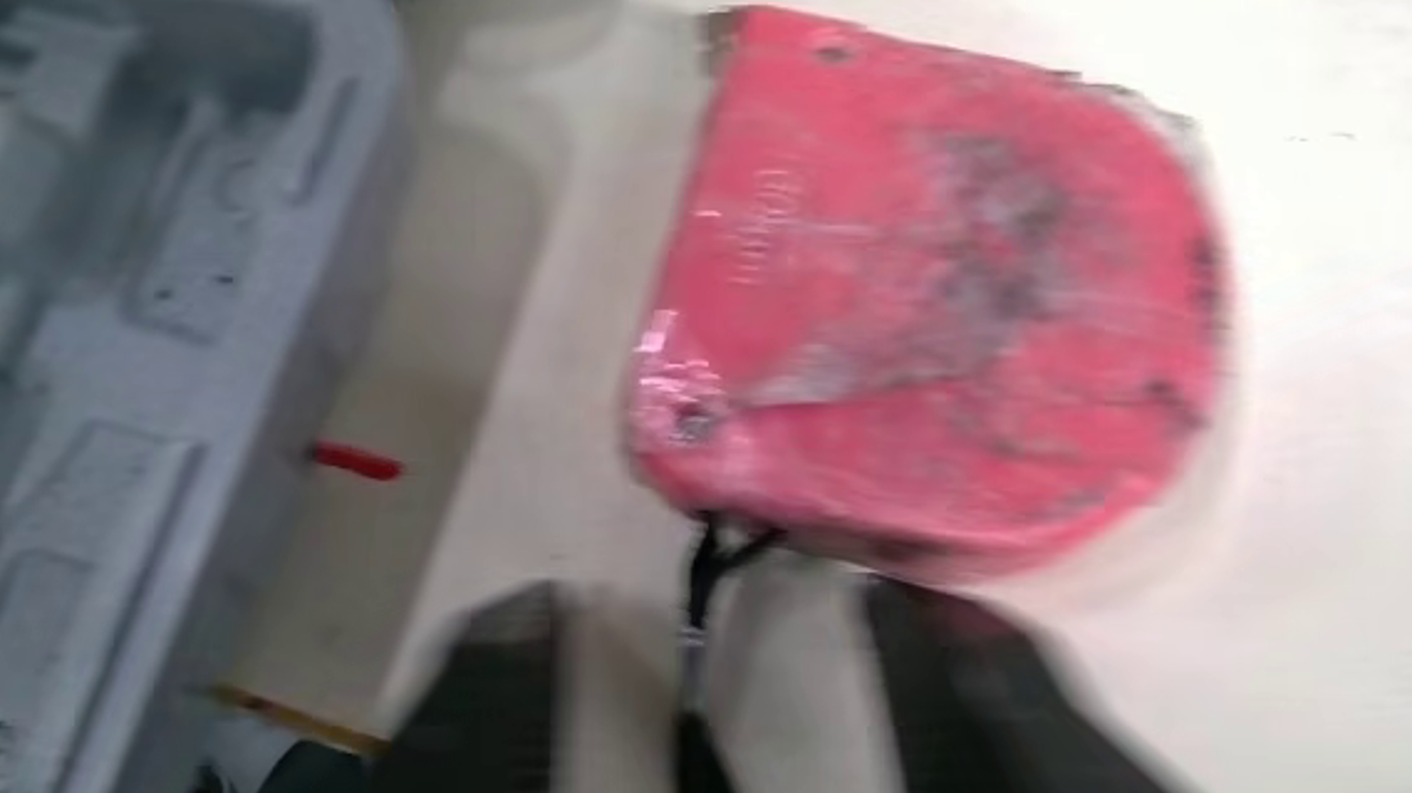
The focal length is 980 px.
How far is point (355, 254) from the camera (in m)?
0.099
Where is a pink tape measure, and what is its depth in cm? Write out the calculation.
Pixel: (927, 358)
Edges: (669, 243), (1215, 387)
Size in pixels = √((1215 - 669)² + (387 - 243)²) = 565 px
Physical size ≈ 5.4 cm
Distance from the camera = focal length × physical size / size in pixels = 980 × 5.4 / 565 = 9.4 cm
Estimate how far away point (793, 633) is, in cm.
10.4
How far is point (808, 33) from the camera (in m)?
0.104
